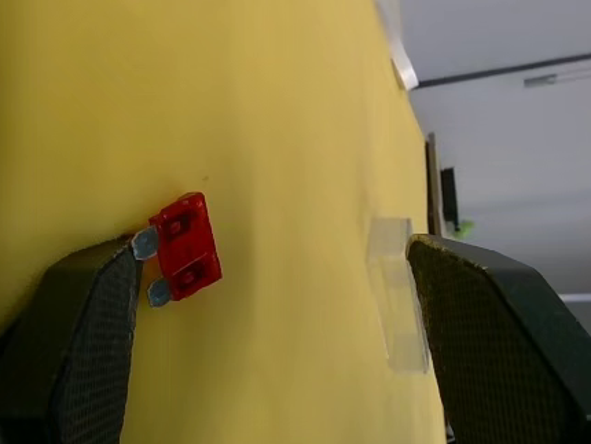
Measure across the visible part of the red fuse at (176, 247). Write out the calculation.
Actual span ≈ 1.9 cm
Edge pixels: (163, 208), (191, 294)
Span in pixels = √((191 − 163)² + (294 − 208)²) = 90 px
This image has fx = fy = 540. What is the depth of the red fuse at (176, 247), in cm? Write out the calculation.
Distance = focal length × actual span ÷ span in pixels = 540 × 1.9 ÷ 90 = 11.4 cm
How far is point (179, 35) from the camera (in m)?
0.132
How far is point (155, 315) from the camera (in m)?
0.108
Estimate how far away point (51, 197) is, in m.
0.086
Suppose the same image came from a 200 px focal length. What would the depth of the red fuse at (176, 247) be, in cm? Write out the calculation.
Distance = focal length × actual span ÷ span in pixels = 200 × 1.9 ÷ 90 = 4.2 cm
